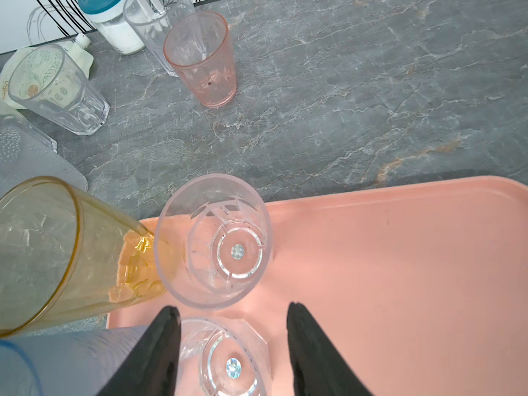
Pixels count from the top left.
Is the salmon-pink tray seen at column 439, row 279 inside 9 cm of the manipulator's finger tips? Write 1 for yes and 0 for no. 0
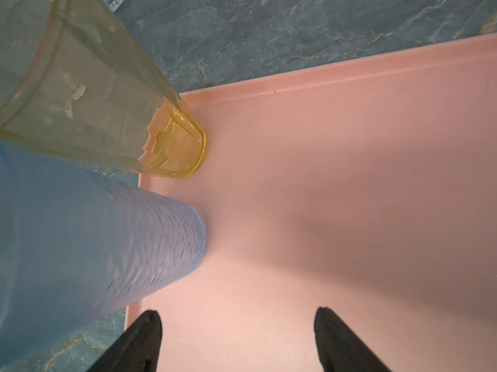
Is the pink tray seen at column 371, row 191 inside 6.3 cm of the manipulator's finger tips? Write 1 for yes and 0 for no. 0
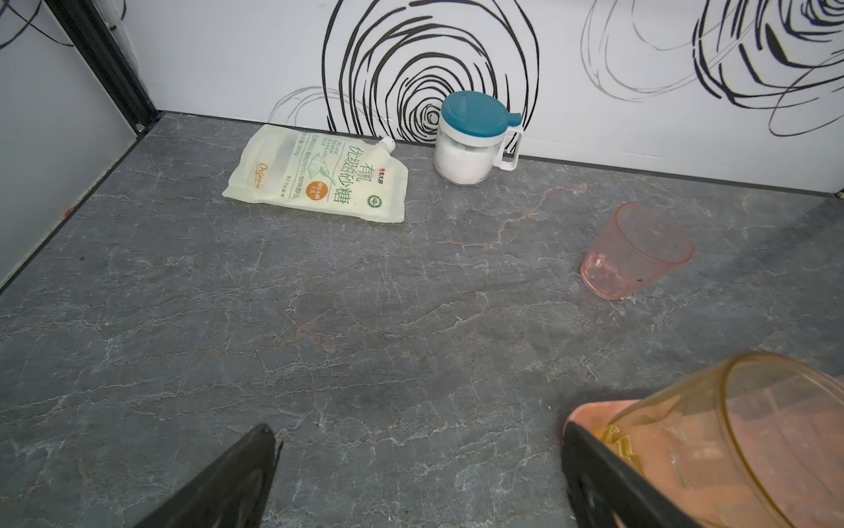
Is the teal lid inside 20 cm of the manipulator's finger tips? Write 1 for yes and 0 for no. 0
